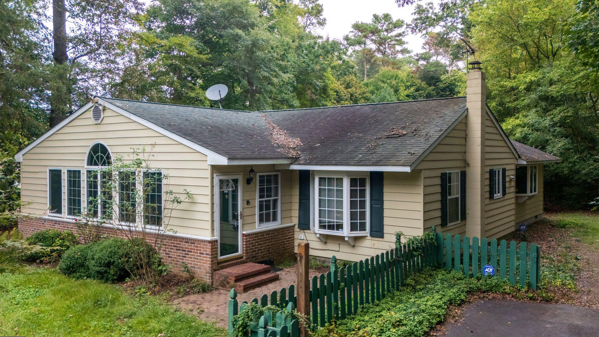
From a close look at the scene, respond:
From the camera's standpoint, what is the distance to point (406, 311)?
6388 millimetres

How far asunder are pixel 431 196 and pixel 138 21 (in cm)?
1915

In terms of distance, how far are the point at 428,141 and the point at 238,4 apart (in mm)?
18225

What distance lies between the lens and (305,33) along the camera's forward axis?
29991 mm

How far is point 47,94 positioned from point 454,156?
16.3 metres

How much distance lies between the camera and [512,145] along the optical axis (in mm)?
13409

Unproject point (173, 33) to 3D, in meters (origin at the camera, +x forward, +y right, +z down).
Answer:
(24.05, -7.44, -8.00)

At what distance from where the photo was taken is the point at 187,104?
2373 cm

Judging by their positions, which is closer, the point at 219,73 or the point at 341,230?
the point at 341,230

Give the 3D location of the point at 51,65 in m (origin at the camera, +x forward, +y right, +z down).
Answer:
(16.85, -10.21, -4.26)

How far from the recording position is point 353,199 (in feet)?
32.8

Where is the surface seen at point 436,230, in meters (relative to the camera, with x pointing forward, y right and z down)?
(9.70, 3.29, 1.49)

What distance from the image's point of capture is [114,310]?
7.38 m

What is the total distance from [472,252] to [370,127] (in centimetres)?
446

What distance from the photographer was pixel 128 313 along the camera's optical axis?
7.24 metres

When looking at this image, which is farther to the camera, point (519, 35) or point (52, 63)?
point (519, 35)

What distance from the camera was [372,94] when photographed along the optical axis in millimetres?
36534

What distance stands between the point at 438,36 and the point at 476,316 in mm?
31705

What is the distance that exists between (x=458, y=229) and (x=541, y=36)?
17.9 meters

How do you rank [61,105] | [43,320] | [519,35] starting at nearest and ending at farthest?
[43,320] → [61,105] → [519,35]

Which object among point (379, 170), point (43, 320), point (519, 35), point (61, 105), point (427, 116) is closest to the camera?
point (43, 320)

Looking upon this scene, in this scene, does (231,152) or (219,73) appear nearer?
(231,152)

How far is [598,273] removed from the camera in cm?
938
